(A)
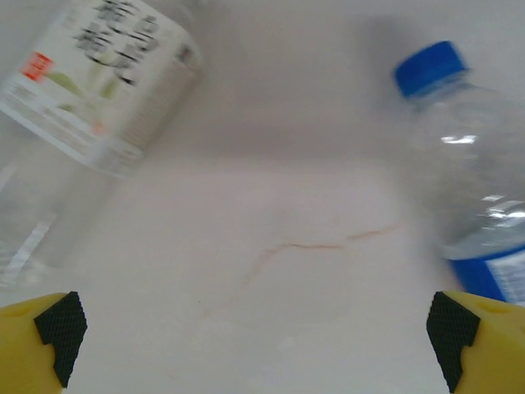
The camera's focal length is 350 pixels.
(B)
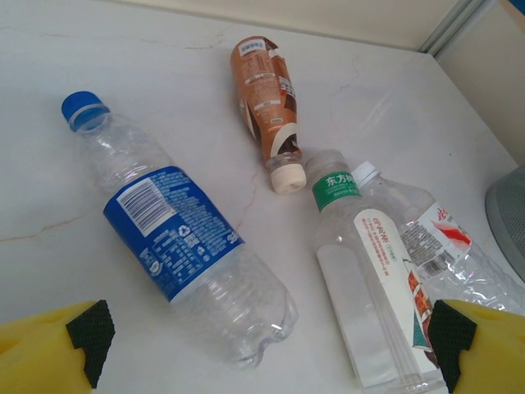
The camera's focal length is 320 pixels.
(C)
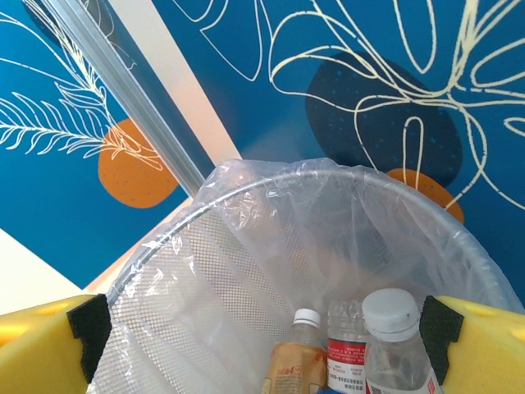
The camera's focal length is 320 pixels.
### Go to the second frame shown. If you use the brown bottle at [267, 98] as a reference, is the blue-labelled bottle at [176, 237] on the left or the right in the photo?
left

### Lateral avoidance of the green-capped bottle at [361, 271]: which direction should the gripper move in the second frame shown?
left

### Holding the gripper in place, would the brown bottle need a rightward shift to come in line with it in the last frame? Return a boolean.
False

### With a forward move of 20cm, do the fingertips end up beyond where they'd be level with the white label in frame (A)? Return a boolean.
True

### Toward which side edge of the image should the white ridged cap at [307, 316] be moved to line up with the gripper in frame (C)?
left

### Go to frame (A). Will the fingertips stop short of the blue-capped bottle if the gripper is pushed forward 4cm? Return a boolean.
True

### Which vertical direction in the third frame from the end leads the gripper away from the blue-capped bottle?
down

